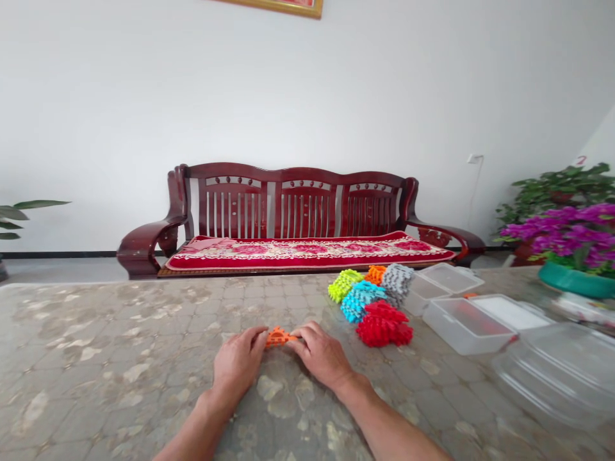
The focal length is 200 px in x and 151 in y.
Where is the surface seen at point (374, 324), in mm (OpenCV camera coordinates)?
(135, 257, 432)

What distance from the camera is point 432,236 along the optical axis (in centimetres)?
144.8

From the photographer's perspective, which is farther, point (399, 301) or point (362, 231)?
point (362, 231)

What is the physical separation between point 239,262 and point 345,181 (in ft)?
3.474

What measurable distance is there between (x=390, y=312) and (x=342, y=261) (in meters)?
0.641

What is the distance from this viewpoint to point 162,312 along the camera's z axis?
1.525 feet

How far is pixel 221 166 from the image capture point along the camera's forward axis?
124.2 cm

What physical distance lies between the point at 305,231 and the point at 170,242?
2.826 ft

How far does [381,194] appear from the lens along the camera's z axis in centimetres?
159.4

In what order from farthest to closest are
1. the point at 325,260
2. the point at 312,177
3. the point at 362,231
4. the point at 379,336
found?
the point at 362,231 > the point at 312,177 > the point at 325,260 > the point at 379,336

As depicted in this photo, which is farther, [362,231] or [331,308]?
[362,231]

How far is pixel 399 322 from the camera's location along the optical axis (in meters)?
0.421

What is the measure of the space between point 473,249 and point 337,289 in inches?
42.86

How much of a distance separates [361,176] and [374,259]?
2.746 feet

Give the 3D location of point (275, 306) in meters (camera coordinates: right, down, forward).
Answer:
(-0.087, 0.267, 0.533)

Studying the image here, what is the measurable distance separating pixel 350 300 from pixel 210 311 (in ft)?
1.137

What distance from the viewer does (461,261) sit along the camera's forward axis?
127.3cm

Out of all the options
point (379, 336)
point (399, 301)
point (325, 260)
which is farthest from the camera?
point (325, 260)

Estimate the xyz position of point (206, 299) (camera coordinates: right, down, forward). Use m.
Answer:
(-0.270, 0.246, 0.525)

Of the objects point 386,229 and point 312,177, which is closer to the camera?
point 312,177

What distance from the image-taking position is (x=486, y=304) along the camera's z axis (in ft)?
1.748

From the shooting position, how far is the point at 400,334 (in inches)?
17.63

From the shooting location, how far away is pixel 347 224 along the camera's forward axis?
61.33 inches
